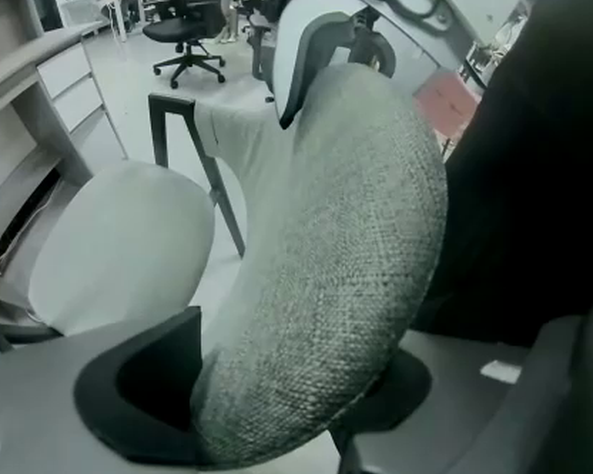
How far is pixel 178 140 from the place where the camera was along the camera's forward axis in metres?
1.112

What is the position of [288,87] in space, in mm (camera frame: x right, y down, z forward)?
(-2, -109, 136)

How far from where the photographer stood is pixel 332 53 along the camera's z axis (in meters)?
0.127

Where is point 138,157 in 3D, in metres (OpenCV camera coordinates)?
(-0.885, -0.443, 0.956)

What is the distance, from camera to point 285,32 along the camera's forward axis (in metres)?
0.109

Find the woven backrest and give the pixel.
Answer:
[339,258]

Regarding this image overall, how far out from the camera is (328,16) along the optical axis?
3.85 inches

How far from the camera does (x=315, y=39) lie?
0.114 metres

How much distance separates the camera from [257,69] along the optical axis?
0.890 m

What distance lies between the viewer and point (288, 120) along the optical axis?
0.156 m

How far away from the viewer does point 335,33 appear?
0.111 m
